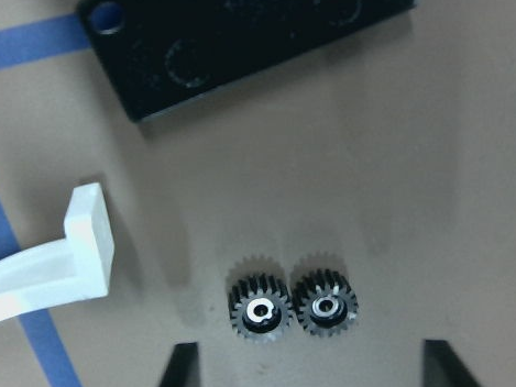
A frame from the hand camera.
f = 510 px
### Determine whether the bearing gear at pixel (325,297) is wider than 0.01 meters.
Yep

